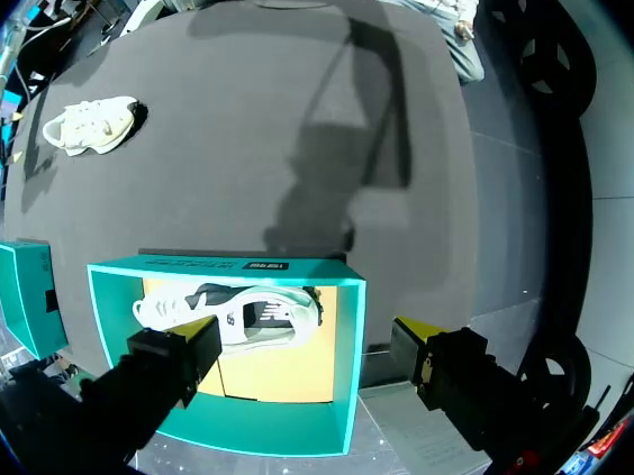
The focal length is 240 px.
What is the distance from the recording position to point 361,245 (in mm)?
378

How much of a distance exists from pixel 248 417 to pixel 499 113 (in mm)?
2097

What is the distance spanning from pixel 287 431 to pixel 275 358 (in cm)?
13.9

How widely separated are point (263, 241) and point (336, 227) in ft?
0.384

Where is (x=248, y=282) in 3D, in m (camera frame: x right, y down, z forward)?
(-0.069, 0.045, 0.230)

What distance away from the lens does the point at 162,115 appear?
13.45 inches

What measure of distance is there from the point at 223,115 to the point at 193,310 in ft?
1.047

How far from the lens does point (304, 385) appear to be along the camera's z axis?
379mm

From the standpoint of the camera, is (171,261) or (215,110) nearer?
(171,261)

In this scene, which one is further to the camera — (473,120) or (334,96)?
(473,120)

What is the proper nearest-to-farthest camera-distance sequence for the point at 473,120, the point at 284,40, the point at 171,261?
1. the point at 171,261
2. the point at 284,40
3. the point at 473,120

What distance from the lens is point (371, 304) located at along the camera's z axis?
1.264 ft

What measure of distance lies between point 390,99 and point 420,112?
64mm

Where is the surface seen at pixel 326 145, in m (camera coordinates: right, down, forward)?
(0.015, -0.150, 0.366)

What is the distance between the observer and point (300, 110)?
0.360 meters

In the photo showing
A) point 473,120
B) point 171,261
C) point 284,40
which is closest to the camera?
point 171,261

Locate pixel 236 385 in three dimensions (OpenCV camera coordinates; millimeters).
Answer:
(-152, 282, 370)

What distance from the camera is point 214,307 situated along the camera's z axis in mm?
268

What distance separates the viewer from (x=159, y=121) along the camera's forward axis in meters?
0.342

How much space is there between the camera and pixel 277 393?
1.230 ft

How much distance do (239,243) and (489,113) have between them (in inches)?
70.53

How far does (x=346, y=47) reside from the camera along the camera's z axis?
0.356 m

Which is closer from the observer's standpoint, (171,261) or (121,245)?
(171,261)
